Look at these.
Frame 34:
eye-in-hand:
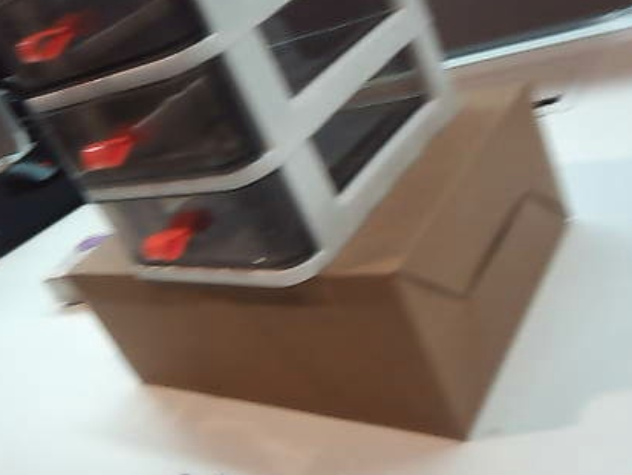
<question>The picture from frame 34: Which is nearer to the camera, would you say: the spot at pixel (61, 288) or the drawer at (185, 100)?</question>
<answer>The drawer at (185, 100).</answer>
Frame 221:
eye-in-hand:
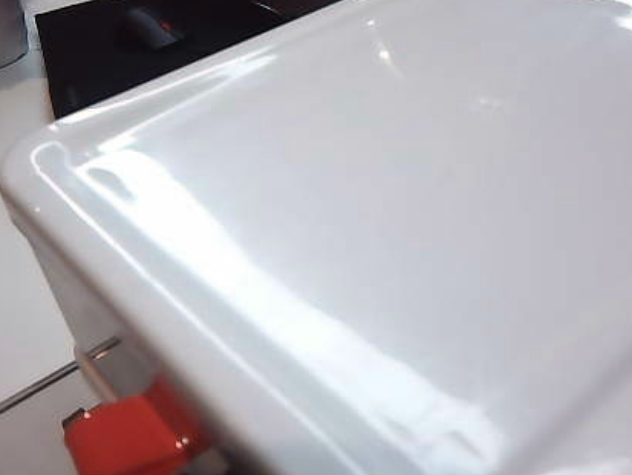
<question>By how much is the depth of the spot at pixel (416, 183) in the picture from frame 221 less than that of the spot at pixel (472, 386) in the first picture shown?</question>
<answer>0.193 meters.</answer>
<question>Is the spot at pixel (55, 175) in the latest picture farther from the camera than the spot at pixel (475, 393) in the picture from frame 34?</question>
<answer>No.</answer>
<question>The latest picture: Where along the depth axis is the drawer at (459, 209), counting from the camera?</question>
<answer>0.117 meters.</answer>
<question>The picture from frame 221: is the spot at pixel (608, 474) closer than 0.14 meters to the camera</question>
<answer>Yes.</answer>
